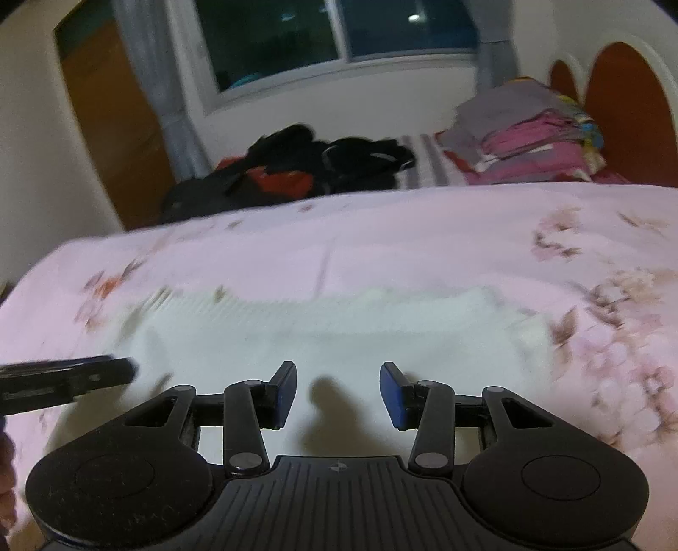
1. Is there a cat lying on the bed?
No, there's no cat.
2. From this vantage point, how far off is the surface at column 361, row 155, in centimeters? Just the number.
103.7
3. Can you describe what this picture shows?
A black gripper is held over a white cloth on a pink floral bedspread, with dark items and a pile of folded fabric behind it near a window.
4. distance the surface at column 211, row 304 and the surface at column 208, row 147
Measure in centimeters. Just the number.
185.5
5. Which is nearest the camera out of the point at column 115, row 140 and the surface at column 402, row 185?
surface at column 402, row 185
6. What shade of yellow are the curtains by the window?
They're grey, not yellow.
